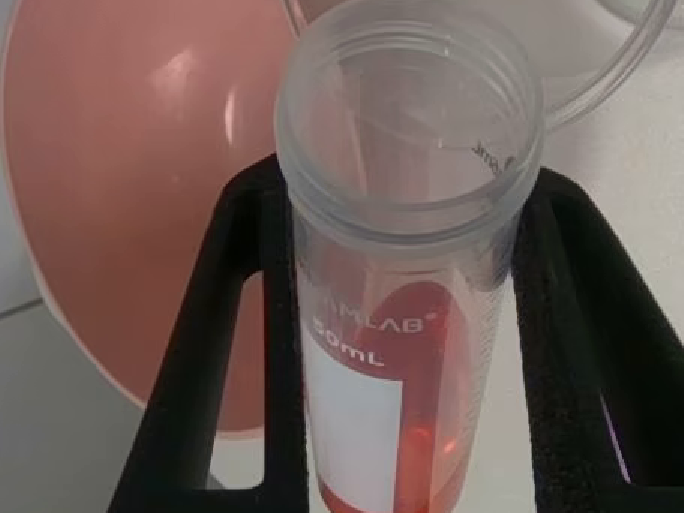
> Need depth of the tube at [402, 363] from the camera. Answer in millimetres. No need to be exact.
Somewhere near 128 millimetres.
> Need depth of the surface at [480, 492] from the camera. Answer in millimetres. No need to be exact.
Somewhere near 327 millimetres.
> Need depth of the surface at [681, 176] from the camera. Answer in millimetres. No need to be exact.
Somewhere near 251 millimetres.
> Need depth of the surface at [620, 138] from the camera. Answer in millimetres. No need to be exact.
Somewhere near 259 millimetres.
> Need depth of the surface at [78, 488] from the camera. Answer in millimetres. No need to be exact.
Somewhere near 643 millimetres.
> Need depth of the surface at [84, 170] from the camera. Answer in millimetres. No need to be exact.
Somewhere near 326 millimetres.
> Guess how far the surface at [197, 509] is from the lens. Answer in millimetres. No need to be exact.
About 79 millimetres from the camera.
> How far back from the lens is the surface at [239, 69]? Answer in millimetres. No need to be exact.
Maybe 311 millimetres.
